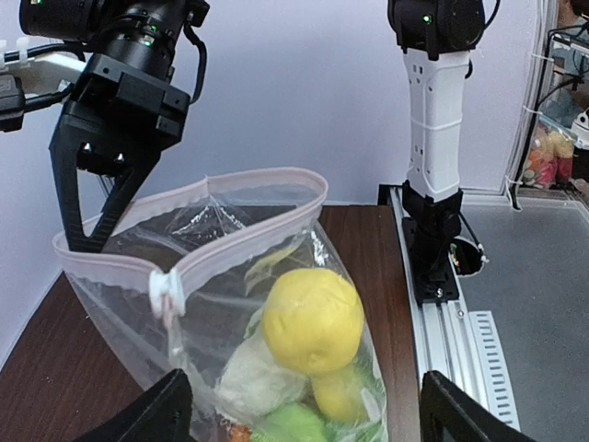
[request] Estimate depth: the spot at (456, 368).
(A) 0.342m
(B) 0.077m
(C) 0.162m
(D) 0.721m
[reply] A
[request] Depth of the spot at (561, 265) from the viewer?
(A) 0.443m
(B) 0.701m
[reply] A
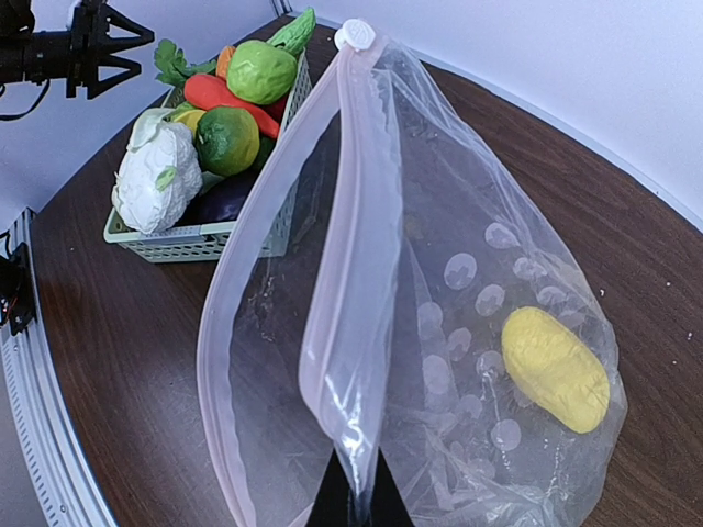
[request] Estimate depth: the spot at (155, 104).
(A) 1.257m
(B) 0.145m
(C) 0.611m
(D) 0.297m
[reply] C
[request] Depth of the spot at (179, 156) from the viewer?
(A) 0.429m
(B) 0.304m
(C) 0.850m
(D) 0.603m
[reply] B
